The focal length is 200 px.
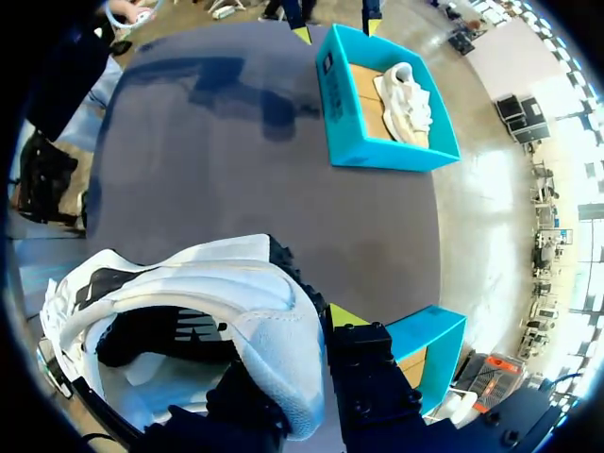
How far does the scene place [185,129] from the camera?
1.063ft

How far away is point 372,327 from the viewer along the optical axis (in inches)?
3.46

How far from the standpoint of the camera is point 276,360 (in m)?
0.062

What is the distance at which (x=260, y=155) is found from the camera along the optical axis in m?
0.376

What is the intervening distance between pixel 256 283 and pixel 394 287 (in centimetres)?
45.8

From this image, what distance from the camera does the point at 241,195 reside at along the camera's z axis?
0.365 m

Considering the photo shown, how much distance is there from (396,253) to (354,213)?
0.155 m

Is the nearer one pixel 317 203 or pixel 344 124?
pixel 344 124

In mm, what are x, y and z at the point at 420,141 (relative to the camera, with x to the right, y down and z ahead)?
(264, -229, 412)

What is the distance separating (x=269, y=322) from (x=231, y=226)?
12.82 inches

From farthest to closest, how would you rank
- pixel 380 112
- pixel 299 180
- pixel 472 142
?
pixel 472 142 > pixel 380 112 > pixel 299 180

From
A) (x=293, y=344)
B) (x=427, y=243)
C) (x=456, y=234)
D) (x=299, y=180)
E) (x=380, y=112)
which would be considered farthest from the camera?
(x=456, y=234)

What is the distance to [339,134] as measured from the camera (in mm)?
362

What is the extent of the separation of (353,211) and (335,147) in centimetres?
14.5

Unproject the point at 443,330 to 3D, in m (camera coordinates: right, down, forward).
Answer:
(0.303, 0.234, 0.358)

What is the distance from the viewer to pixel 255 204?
0.373 metres

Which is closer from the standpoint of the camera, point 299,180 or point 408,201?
point 299,180

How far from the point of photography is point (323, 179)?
0.414 meters

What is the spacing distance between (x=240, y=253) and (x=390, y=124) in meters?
0.501

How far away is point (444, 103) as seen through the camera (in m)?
1.770

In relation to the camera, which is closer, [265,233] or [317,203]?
[265,233]

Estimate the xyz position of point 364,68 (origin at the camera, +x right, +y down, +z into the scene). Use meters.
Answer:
(0.155, -0.515, 0.454)

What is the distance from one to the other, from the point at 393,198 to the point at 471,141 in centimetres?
270.1
